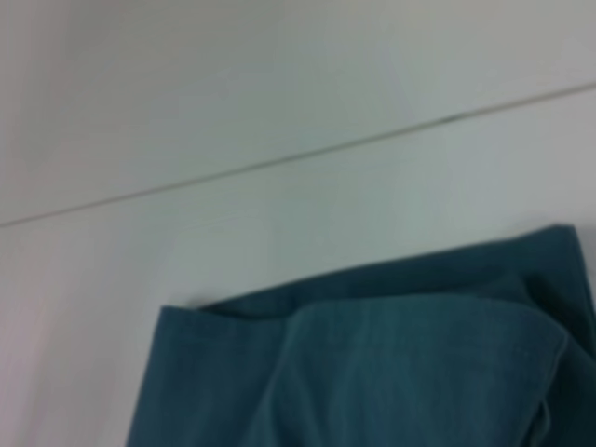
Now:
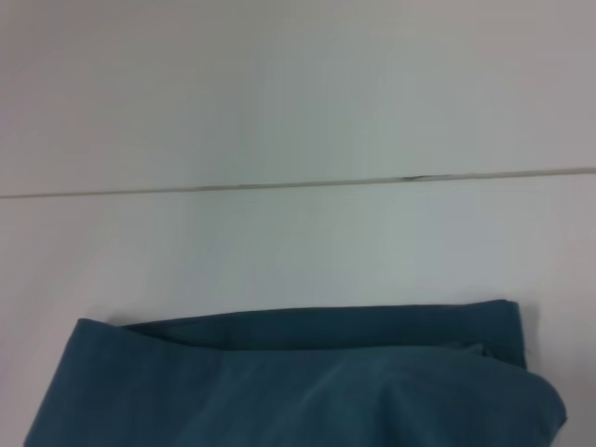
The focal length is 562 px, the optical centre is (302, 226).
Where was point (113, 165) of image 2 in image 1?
[168, 162]
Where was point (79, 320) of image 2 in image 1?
[161, 308]
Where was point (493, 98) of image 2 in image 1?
[523, 23]
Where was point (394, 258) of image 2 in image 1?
[442, 203]
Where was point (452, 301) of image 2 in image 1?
[505, 236]
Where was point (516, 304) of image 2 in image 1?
[572, 228]
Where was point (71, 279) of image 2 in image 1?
[148, 273]
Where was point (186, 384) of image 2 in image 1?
[264, 351]
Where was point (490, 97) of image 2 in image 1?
[520, 23]
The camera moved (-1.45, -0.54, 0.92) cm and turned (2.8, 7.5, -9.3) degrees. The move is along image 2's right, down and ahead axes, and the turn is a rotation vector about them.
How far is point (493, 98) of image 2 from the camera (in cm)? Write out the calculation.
Same point in image 1: (523, 23)
Lens distortion: small
Corrected for the turn = (523, 23) rotated by (-2.8, -7.5, 9.3) degrees = (465, 92)
Disparity in x = 465 - 493 = -28 px
Pixels from centre = 465 - 302 = 163 px
Depth = (focal length × move right - pixels from centre × move ahead) / disparity = (562 × (-1.45) - 163 × 0.92) / (-28) = (-814.9 - 149.96) / (-28) = -964.86 / (-28) = 34.5 cm
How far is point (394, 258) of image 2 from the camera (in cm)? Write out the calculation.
Same point in image 1: (442, 203)
Lens distortion: small
Corrected for the turn = (442, 203) rotated by (-2.8, -7.5, 9.3) degrees = (366, 247)
Disparity in x = 366 - 394 = -28 px
Pixels from centre = 366 - 302 = 64 px
Depth = (focal length × move right - pixels from centre × move ahead) / disparity = (562 × (-1.45) - 64 × 0.92) / (-28) = (-814.9 - 58.88) / (-28) = -873.78 / (-28) = 31.2 cm
